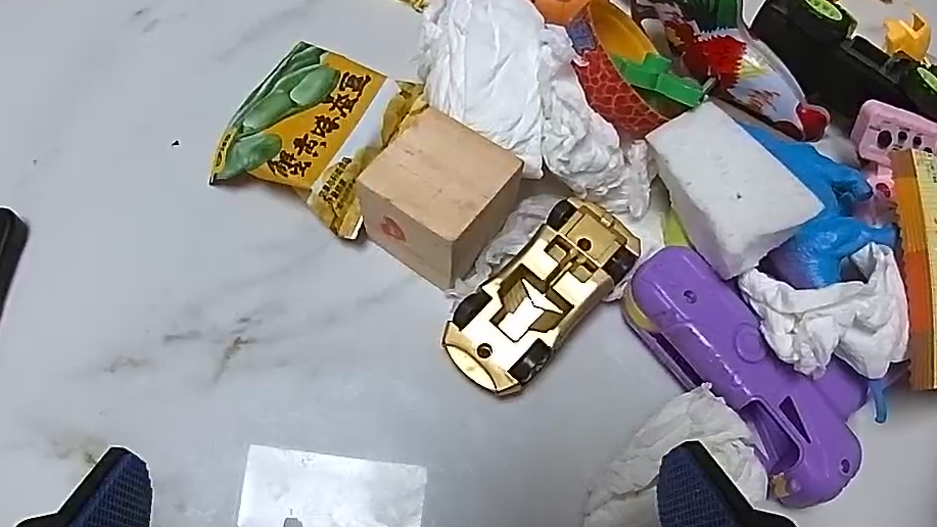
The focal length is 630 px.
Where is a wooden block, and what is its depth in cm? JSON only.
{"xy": [441, 187], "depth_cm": 17.3}
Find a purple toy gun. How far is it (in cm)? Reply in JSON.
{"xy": [686, 312], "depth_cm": 16.4}
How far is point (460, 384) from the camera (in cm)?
18.2
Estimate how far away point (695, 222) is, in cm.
17.0
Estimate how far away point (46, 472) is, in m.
0.17
